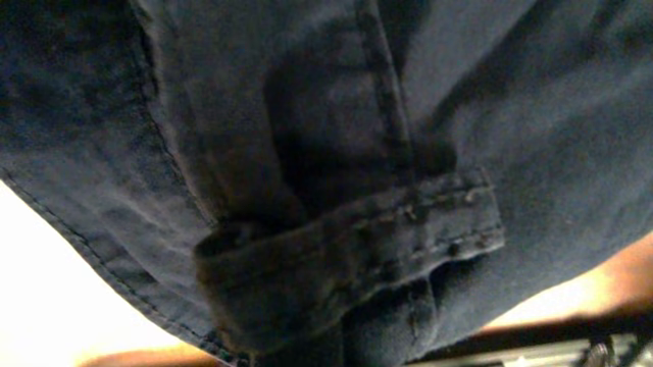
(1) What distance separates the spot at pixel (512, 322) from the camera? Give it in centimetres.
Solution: Approximately 29.3 cm.
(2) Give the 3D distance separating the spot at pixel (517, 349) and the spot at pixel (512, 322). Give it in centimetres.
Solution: Close to 3.6 cm.
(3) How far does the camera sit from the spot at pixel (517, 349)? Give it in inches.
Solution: About 12.1 in from the camera.
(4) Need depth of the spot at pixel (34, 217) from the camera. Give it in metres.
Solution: Roughly 0.185 m.
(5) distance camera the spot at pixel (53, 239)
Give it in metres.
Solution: 0.193 m from the camera.
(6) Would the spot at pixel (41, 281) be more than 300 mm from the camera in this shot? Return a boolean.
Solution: False
